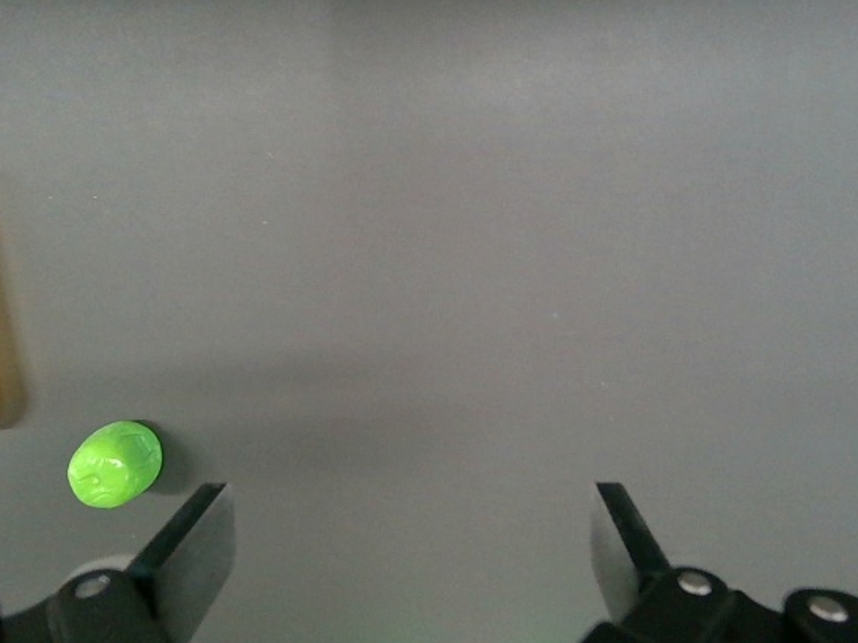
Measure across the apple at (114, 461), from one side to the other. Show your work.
Real size ≈ 7.9 cm
Edge pixels: (98, 429), (133, 499)
Size in pixels = √((133 − 98)² + (499 − 429)²) = 78 px
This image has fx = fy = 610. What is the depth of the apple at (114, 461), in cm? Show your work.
Distance = focal length × real size / size in pixels = 610 × 7.9 / 78 = 61.8 cm
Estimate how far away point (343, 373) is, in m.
0.609
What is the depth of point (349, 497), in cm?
63.4
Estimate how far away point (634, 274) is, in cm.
58.8
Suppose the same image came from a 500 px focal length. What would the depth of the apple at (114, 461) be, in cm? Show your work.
Distance = focal length × real size / size in pixels = 500 × 7.9 / 78 = 50.6 cm
